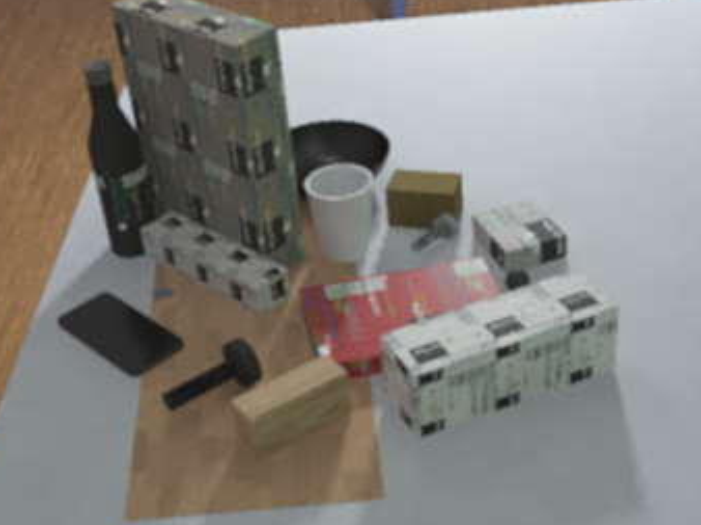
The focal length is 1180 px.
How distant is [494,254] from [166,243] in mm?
362

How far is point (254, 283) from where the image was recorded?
1238 mm

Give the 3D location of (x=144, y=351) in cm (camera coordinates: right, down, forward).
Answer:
(-21.3, 9.2, 120.2)

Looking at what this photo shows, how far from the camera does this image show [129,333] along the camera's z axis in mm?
1231

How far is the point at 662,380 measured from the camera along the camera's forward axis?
1120mm

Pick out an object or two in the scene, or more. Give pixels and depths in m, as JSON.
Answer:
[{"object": "block", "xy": [422, 198], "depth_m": 1.344}, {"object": "phone", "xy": [121, 335], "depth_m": 1.229}, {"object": "bottle", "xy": [117, 164], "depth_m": 1.298}, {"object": "cup", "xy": [341, 214], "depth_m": 1.278}]

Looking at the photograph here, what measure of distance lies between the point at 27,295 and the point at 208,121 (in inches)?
65.58

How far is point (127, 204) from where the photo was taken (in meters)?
1.327

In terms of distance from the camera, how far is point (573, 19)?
180.8 cm

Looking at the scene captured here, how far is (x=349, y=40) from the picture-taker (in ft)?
5.983

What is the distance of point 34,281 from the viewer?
282.0cm

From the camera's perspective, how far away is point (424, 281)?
4.078 feet

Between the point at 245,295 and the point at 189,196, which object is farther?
the point at 189,196

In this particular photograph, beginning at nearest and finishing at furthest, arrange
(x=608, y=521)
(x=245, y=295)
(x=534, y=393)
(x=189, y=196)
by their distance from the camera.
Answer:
(x=608, y=521), (x=534, y=393), (x=245, y=295), (x=189, y=196)

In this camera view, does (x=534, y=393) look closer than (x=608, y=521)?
No

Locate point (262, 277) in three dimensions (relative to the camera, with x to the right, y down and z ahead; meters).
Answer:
(-0.094, 0.015, 1.246)

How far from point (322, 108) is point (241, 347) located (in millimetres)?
592

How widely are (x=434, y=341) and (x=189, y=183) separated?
1.294ft
